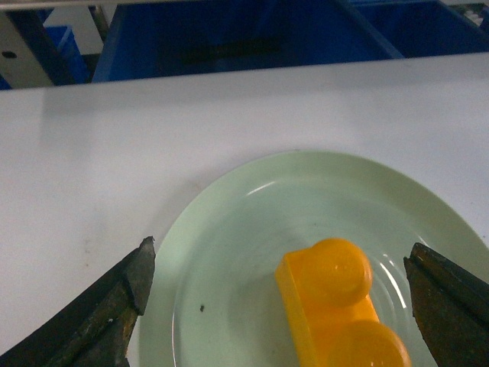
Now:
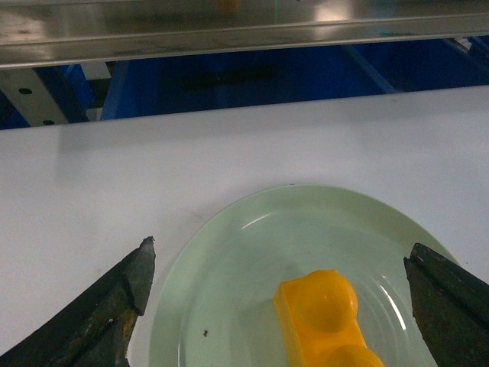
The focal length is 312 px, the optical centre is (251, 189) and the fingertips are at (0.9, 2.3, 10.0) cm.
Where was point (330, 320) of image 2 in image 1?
[340, 293]
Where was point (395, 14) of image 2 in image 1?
out of view
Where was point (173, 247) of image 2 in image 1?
[167, 217]
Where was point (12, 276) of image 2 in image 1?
out of view
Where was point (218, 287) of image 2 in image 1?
[216, 260]
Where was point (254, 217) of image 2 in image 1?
[254, 186]
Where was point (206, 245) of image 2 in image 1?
[203, 214]
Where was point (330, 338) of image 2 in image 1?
[340, 313]
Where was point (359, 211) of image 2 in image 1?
[367, 180]
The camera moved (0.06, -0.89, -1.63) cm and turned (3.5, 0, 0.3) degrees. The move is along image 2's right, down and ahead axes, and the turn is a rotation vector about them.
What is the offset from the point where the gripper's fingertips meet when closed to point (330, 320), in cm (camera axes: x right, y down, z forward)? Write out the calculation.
Same point in image 1: (340, 293)
Lens distortion: small
Corrected for the turn = (340, 293) rotated by (-3.5, 0, -0.3) degrees = (343, 314)
Parallax in x = 343 - 330 = 13 px
Pixels from centre = 343 - 251 = 92 px
Depth = (focal length * move right - pixels from centre * move ahead) / parallax = (312 * 0.06 - 92 * (-1.63)) / 13 = (18.72 - (-149.96)) / 13 = 168.68 / 13 = 13.0 cm
Right of the camera = (x - centre x) * depth / focal length = (330 - 251) * 13.0 / 312 = 3.3 cm
Down from the camera = (y - centre y) * depth / focal length = (320 - 189) * 13.0 / 312 = 5.5 cm
Offset = (right, down, depth) - fingertips = (3.3, 5.5, 13.0) - (0.9, 2.3, 10.0) = (2.4, 3.2, 3.0) cm
Between the fingers? no
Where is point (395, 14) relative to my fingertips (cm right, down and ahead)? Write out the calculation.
Same point in image 1: out of view, so can't triangulate
Depth ~ 21.4 cm
Right of the camera = (x - centre x) * depth / focal length = (395 - 251) * 21.4 / 312 = 9.9 cm
Down from the camera = (y - centre y) * depth / focal length = (14 - 189) * 21.4 / 312 = -12.0 cm
Offset = (right, down, depth) - fingertips = (9.9, -12.0, 21.4) - (0.9, 2.3, 10.0) = (9.0, -14.3, 11.4) cm
Between the fingers? no
